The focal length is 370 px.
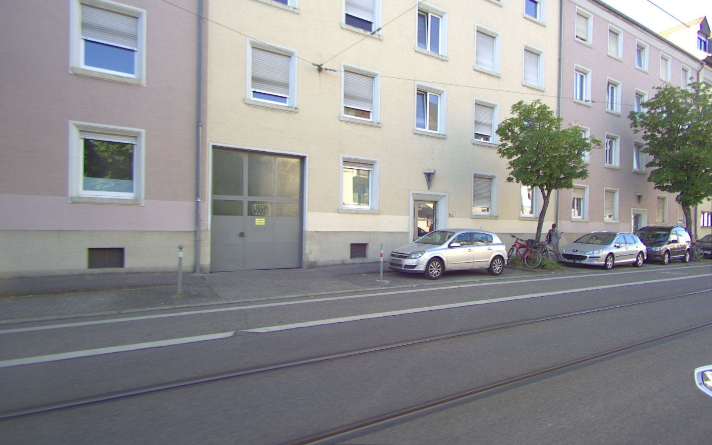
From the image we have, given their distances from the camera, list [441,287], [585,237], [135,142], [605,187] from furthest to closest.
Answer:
1. [605,187]
2. [585,237]
3. [135,142]
4. [441,287]

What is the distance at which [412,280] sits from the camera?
1007 cm

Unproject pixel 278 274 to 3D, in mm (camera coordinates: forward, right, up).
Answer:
(10605, -2331, -1386)

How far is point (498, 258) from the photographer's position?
1206 centimetres

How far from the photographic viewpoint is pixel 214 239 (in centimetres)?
1121

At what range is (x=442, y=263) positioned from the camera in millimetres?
10823

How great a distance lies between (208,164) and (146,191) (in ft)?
5.88

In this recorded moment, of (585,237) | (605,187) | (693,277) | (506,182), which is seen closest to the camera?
(693,277)

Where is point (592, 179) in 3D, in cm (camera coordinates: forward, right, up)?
(2125, 1359, 254)

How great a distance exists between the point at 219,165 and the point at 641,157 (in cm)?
2652

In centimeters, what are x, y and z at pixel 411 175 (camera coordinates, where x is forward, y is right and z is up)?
(1466, 213, 193)

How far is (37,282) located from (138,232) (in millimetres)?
2344

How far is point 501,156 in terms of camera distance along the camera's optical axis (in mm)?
17261

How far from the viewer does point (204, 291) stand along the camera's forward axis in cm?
822

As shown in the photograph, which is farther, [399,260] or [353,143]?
[353,143]

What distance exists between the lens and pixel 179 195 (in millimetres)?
10463

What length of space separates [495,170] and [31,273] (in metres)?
16.9

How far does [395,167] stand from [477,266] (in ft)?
16.1

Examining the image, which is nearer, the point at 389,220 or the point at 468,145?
the point at 389,220

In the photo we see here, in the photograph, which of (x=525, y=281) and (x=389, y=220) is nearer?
(x=525, y=281)

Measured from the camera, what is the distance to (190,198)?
34.8 ft

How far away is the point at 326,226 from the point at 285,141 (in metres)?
3.07

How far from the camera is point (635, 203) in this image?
23825mm
